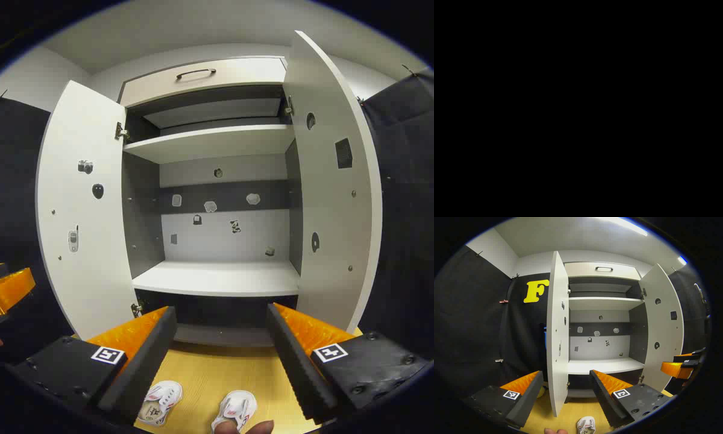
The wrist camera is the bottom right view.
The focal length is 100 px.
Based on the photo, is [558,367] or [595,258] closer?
[558,367]

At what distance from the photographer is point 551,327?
226mm

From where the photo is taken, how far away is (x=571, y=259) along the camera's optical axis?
107.2 centimetres

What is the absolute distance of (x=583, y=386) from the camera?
54.8cm

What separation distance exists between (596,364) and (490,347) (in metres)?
0.94

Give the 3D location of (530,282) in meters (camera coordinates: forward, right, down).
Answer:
(0.942, -0.555, -0.598)

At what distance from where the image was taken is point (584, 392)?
46.7 centimetres

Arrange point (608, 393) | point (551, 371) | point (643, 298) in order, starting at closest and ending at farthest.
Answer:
point (608, 393) < point (551, 371) < point (643, 298)

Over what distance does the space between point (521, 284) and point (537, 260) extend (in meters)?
0.57

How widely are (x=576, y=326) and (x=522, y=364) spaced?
73.2 cm

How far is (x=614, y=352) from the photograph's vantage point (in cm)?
72.3

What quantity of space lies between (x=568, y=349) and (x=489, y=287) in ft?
3.35

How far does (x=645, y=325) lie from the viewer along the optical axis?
503 millimetres

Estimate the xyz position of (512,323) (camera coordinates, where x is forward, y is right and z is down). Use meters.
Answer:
(0.859, -0.701, -0.026)

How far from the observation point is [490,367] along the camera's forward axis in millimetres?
526

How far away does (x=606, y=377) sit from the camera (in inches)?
4.55

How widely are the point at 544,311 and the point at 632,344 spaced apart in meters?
0.87

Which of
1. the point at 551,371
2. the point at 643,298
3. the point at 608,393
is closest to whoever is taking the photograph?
the point at 608,393

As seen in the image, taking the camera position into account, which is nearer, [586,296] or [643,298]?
[643,298]

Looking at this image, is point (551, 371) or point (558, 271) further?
point (558, 271)

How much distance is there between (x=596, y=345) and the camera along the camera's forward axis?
0.74m

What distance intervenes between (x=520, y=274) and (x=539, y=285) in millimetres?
487

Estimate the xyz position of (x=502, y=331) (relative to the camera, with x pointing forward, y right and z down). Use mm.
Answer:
(780, -797, 74)
